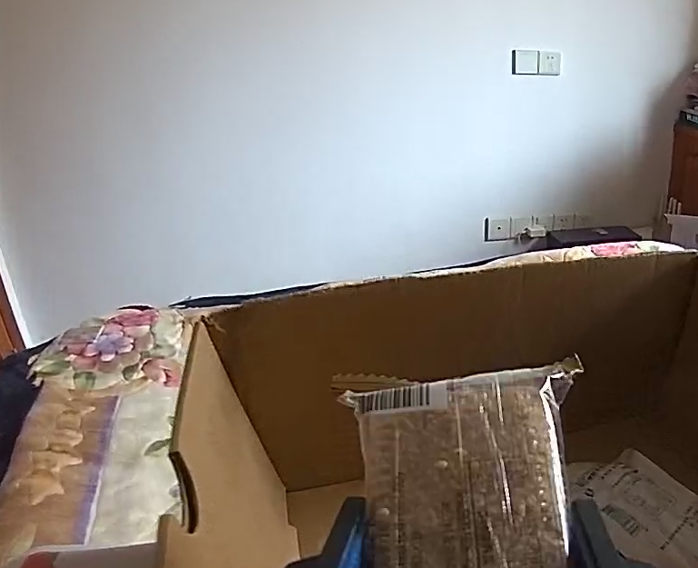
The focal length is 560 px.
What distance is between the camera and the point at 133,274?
1.902 meters

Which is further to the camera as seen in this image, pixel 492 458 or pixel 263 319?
pixel 263 319

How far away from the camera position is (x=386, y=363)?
0.301 m

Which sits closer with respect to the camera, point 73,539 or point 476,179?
point 73,539

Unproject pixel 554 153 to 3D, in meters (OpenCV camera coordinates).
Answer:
(0.702, -0.481, 1.851)

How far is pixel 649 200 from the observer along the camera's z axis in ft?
6.361

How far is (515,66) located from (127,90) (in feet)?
4.142

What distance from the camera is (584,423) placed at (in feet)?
1.110

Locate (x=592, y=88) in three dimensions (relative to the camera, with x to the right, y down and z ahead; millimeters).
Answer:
(813, -719, 1757)

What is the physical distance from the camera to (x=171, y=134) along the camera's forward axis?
172.2 cm

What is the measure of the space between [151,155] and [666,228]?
1783 millimetres

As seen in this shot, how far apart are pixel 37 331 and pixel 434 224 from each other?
1563mm

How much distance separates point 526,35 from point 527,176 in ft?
1.666

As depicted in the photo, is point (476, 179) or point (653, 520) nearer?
point (653, 520)

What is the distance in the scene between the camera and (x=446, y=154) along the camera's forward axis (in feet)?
6.028

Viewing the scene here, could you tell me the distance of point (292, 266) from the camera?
1953 millimetres

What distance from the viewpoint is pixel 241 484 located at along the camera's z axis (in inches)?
9.45
